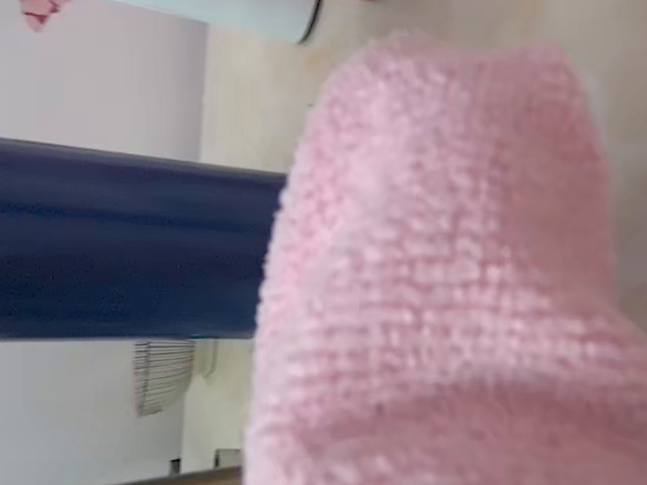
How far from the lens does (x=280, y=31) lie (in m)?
0.381

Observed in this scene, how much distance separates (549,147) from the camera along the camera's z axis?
58 mm

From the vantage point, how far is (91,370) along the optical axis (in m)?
0.743

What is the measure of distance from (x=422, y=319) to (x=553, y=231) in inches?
0.58

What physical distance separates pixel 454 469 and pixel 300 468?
0.014 meters

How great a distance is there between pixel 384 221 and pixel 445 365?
14mm

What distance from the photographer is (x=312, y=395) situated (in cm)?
5.6

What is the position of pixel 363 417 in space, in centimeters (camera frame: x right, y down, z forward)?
(0.4, 1.4, 5.4)

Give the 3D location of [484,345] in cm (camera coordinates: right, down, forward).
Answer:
(1.5, 0.9, 5.4)

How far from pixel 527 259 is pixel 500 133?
12mm

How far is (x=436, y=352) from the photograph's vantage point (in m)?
0.054

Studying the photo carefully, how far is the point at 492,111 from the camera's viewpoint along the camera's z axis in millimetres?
59

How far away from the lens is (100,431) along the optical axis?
2.453 feet

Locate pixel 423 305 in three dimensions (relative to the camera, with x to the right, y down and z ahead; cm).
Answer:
(0.9, 0.5, 5.5)

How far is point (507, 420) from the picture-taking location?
0.168ft

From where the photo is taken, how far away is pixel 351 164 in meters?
0.064

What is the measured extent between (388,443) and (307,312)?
0.014m
